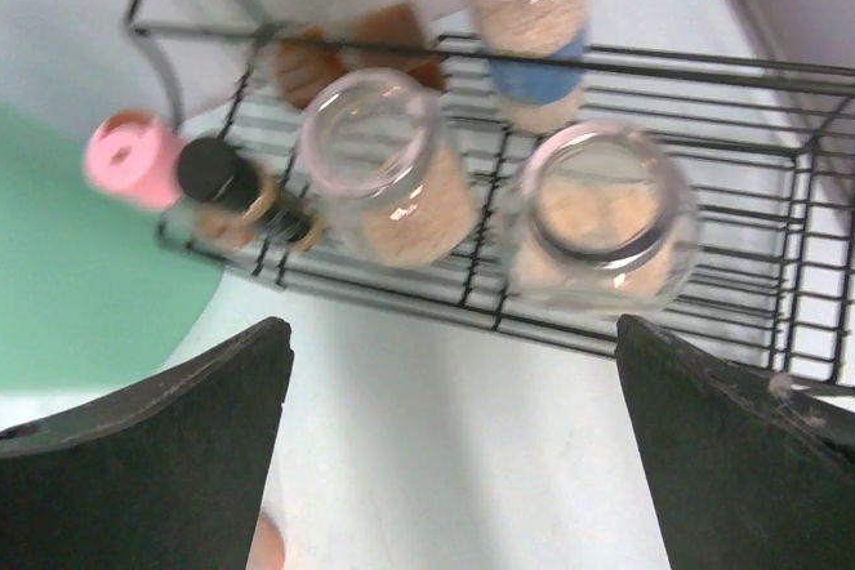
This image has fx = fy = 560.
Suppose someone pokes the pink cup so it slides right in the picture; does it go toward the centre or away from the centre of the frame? toward the centre
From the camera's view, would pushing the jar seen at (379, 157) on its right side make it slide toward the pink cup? yes
